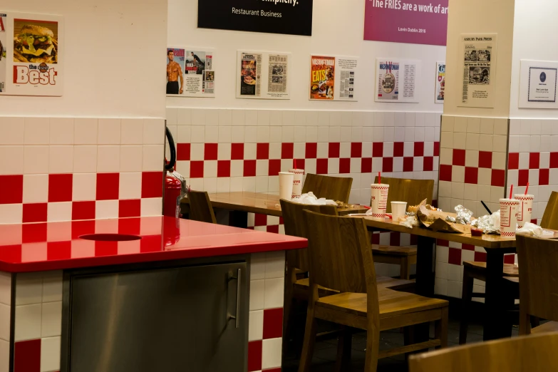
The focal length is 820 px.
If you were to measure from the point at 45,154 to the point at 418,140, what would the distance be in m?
4.13

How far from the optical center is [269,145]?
592cm

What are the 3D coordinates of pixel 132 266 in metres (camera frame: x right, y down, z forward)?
(-0.49, 0.27, 2.70)

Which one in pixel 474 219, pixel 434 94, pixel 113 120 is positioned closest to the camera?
pixel 113 120

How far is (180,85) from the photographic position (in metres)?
5.47

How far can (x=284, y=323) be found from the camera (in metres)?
4.66

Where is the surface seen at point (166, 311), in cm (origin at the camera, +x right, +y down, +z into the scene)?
(-38, 42, 277)

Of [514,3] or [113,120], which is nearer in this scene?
[113,120]

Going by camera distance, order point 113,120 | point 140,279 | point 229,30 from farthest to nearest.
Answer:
point 229,30 → point 113,120 → point 140,279

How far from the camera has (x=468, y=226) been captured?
4.25 m

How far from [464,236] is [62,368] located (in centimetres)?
212

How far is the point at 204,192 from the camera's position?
4.72 m

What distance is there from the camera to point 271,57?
5.87 metres

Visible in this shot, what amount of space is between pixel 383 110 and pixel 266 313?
12.2 ft

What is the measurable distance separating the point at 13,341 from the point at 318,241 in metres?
1.66

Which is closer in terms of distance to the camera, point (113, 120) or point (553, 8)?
point (113, 120)

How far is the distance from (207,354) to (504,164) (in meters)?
3.48

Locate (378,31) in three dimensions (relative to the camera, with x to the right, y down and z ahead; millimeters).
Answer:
(788, -1224, 6449)

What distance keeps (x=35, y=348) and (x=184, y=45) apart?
325 cm

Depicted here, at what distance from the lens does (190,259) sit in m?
2.82

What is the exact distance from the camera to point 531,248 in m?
3.36

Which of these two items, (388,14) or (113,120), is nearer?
(113,120)

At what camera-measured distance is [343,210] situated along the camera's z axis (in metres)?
4.89
